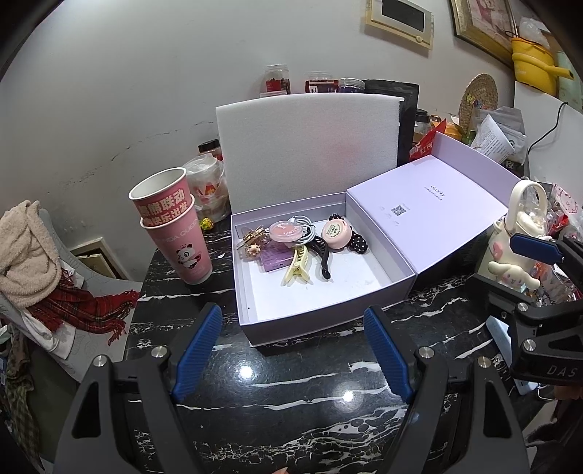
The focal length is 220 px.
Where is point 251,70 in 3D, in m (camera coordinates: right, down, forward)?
(-0.098, -0.445, 0.431)

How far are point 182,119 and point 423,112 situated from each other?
2.133ft

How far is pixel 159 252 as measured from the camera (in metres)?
0.418

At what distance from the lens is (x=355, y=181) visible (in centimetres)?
41.0

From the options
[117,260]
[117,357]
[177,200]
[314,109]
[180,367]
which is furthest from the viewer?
[117,260]

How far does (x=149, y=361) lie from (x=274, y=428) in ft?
0.645

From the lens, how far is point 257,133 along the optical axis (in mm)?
362

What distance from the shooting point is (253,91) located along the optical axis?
0.469m

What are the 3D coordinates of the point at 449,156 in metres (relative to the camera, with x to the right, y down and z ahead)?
(0.317, -0.180, 0.338)

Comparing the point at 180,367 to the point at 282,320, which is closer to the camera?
the point at 180,367

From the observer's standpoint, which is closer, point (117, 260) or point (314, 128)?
point (314, 128)

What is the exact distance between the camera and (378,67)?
1.446 feet

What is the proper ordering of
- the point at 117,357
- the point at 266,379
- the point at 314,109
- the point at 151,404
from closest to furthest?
the point at 151,404 → the point at 266,379 → the point at 314,109 → the point at 117,357

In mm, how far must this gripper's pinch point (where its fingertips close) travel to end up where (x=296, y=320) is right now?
116

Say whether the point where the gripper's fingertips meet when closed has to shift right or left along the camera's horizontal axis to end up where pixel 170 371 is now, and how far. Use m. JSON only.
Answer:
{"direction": "left", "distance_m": 0.043}

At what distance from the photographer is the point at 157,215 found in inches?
9.48

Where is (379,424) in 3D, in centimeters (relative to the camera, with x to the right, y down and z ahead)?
(9.6, 19.2, 17.0)

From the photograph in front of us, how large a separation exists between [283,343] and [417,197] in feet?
0.997

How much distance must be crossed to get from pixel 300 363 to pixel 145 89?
2.338ft

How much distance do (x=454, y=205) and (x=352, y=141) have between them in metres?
0.212

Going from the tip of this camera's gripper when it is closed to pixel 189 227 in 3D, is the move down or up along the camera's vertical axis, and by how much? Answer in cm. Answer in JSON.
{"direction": "up", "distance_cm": 6.1}

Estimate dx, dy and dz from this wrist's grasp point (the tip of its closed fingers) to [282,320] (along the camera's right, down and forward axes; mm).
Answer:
(-8, 45, 102)

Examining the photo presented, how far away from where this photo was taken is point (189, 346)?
7.6 cm

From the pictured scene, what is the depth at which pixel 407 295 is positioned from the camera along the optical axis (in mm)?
278

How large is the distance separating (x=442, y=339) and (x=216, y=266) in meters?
0.372

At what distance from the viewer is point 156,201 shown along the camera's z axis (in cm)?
22.8

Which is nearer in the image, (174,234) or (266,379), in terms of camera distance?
(266,379)
